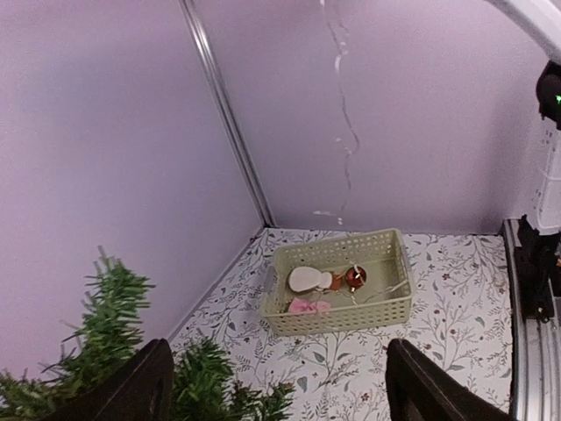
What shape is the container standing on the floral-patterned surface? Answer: It is roughly rectangular, with an open top.
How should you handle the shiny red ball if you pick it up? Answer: Gently, with a light grip.
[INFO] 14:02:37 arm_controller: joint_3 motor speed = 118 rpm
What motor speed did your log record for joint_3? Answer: The log recorded a motor speed of 118 rpm for joint_3.
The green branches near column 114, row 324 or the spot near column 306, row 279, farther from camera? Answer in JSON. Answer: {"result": "spot near column 306, row 279"}
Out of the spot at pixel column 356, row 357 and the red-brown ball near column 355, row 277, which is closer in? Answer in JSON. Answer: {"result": "spot at pixel column 356, row 357"}
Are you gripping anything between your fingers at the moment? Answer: No, your fingers are open with nothing gripped between them, though greenery is right by the left one.
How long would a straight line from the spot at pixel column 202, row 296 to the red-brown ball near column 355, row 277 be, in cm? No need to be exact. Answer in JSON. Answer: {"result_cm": 42}
